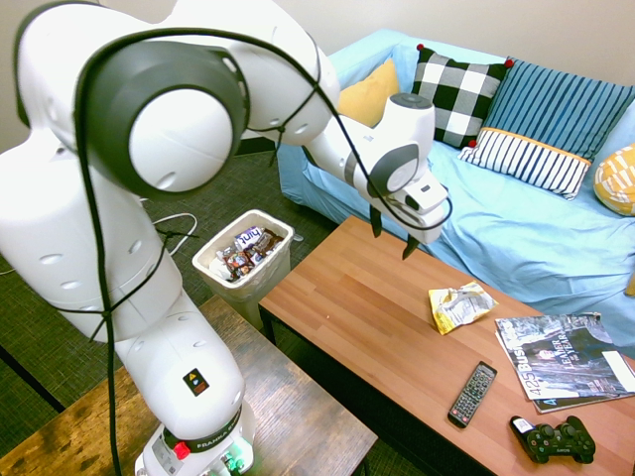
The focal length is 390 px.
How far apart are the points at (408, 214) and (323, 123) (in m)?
0.363
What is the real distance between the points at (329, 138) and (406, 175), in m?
0.134
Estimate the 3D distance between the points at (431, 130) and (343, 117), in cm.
14.2
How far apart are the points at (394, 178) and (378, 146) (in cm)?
5.4
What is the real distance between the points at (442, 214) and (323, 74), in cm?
40.0
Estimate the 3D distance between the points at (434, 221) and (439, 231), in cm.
3.6
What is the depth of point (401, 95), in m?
0.602
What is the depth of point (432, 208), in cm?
67.0
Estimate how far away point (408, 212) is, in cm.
72.5
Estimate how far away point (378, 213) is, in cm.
82.1
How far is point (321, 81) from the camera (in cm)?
37.6
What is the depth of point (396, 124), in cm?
57.9
